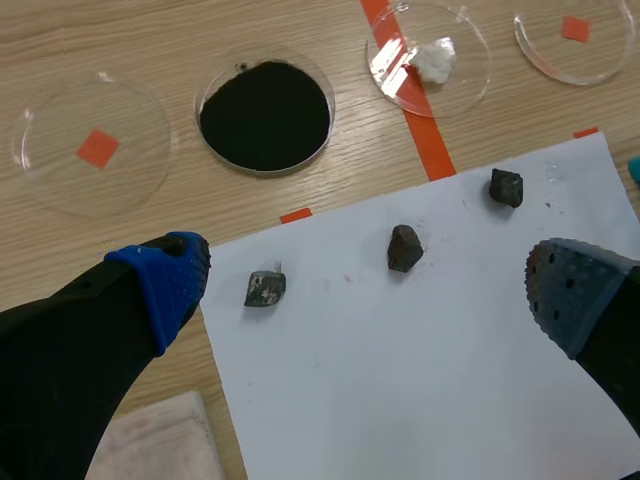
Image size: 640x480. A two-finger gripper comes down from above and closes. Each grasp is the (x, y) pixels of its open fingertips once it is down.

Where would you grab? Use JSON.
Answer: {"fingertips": [[399, 48], [461, 84]]}

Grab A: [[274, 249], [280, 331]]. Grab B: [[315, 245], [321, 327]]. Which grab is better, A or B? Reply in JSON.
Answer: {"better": "A", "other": "misses"}

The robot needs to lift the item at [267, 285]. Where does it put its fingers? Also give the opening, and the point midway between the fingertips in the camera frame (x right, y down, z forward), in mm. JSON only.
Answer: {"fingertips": [[228, 312], [303, 270]], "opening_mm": 50, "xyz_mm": [-33, 26, 230]}

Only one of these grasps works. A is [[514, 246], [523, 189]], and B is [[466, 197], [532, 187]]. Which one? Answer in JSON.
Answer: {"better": "B", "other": "slips"}

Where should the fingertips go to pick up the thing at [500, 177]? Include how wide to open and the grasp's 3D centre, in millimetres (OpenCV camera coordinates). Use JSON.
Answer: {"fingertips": [[495, 220], [505, 164]], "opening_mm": 40, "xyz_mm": [117, -37, 259]}

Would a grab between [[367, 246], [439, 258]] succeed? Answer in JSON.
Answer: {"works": true}

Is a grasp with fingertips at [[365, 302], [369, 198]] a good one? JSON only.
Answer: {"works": false, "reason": "misses"}

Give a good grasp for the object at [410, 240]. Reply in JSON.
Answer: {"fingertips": [[371, 249], [434, 252]]}

